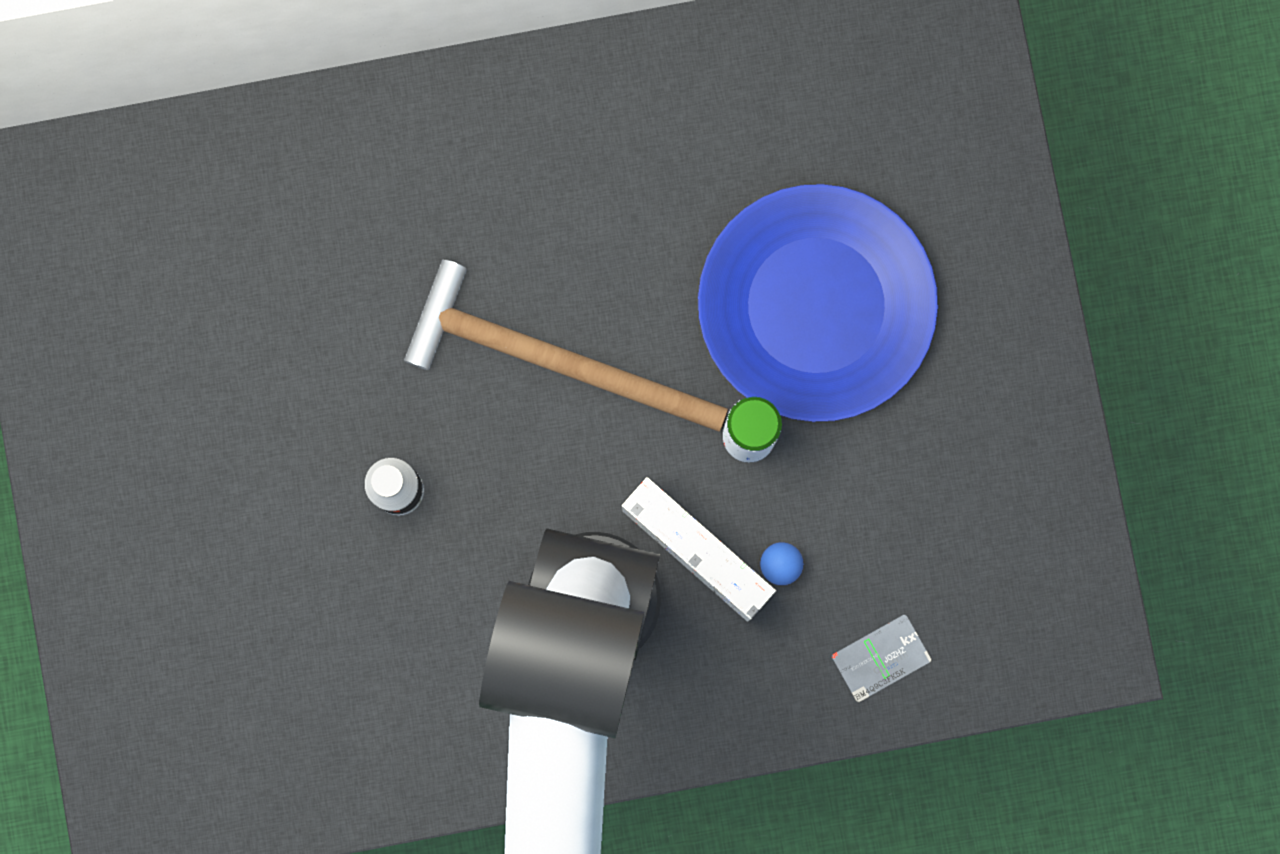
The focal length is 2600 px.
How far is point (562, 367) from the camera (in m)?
2.622
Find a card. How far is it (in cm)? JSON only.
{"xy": [881, 658], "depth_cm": 261.5}
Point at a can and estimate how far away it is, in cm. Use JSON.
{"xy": [752, 429], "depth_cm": 250.4}
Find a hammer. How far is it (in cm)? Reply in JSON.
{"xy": [542, 354], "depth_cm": 262.1}
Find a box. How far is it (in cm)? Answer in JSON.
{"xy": [697, 549], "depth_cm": 254.1}
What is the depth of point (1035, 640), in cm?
261.7
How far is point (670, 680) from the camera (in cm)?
261.4
